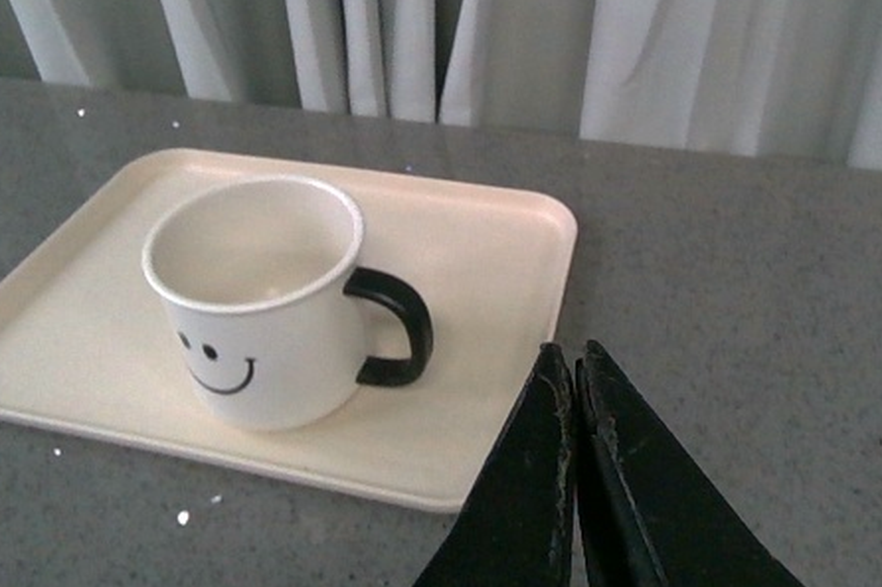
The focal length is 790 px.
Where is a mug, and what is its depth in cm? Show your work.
Position in the image: (260, 283)
Endpoints: (240, 182), (334, 408)
Size in pixels = √((334 − 240)² + (408 − 182)²) = 245 px
Real size ≈ 11.8 cm
Distance = focal length × real size / size in pixels = 790 × 11.8 / 245 = 38.0 cm
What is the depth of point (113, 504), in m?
0.34
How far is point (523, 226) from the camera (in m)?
0.50
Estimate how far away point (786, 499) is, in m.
0.34
